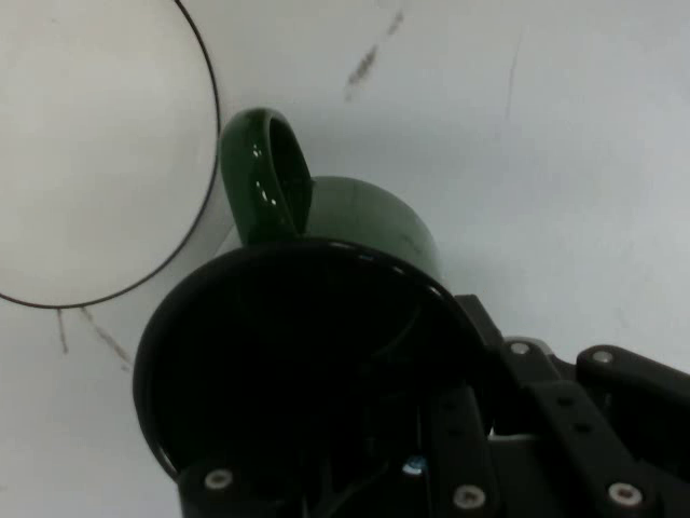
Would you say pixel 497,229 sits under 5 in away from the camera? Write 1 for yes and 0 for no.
0
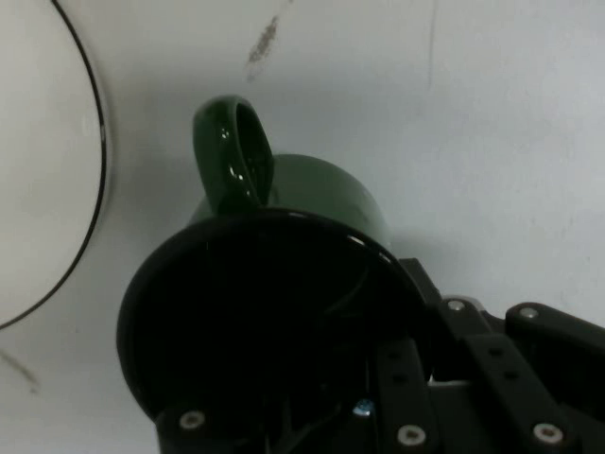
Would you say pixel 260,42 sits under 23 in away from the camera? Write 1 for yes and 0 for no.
1
